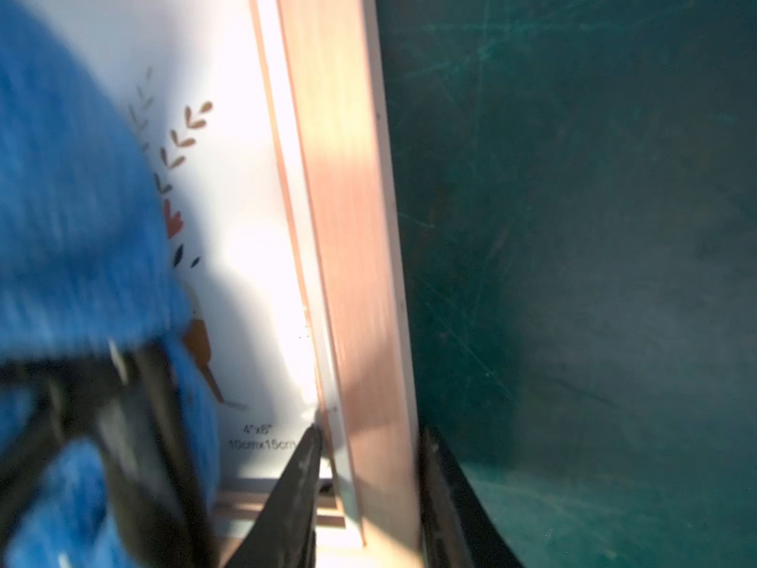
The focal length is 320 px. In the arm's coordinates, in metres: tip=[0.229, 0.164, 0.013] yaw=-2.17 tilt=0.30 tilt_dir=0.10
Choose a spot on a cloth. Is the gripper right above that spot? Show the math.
Cloth: at (19, 198)
Going straight down, the gripper lands at: (360, 463)
Offset right in the picture ≈ -0.049 m
Offset up in the picture ≈ 0.072 m
Picture right, in the arm's axes = (cos(yaw), sin(yaw)) = (cos(-2.17), sin(-2.17)) = (-0.564, -0.826)
Picture up, in the arm's axes = (-sin(yaw), cos(yaw)) = (0.826, -0.564)
Move = offset right * picture right + offset up * picture up = -0.049 * (-0.564, -0.826) + 0.072 * (0.826, -0.564) = (0.087, 0.000) m
New position = tip + move = (0.229, 0.164) + (0.087, 0.000) = (0.316, 0.164) m
Distance to move = sqrt(0.087^2 + 0.000^2) = 0.087 m
Lined up (within 0.02 m)? 0.087 >= 0.02, so no
